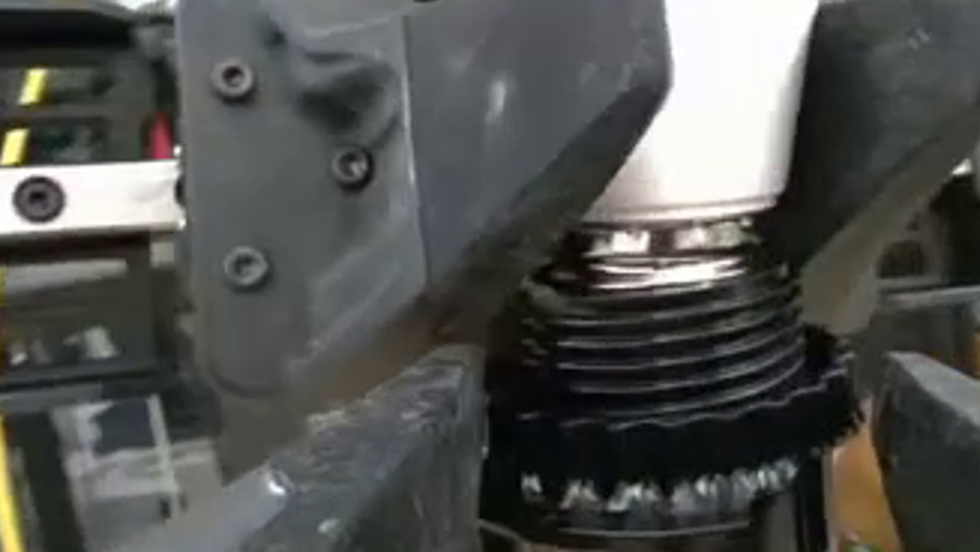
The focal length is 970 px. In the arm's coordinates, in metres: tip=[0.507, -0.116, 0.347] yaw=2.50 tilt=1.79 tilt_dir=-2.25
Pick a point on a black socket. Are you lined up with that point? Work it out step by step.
Black socket: pixel (654, 466)
Going straight down, the gripper lands at: (655, 397)
Gap right in the image ≈ -0.001 m
Gap up in the image ≈ -0.005 m
Image right, in the arm's axes = (cos(yaw), sin(yaw)) = (cos(2.50), sin(2.50)) = (-0.801, 0.598)
Image up, in the arm's axes = (-sin(yaw), cos(yaw)) = (-0.598, -0.801)
Move = gap right × image right + gap up × image up = -0.001 × (-0.801, 0.598) + (-0.005) × (-0.598, -0.801) = (0.004, 0.003) m
New position = tip + move = (0.507, -0.116) + (0.004, 0.003) = (0.511, -0.113) m
Distance to move = √(0.004² + 0.003²) = 0.005 m
Lined up (within 0.02 m)? 0.005 < 0.02, so yes
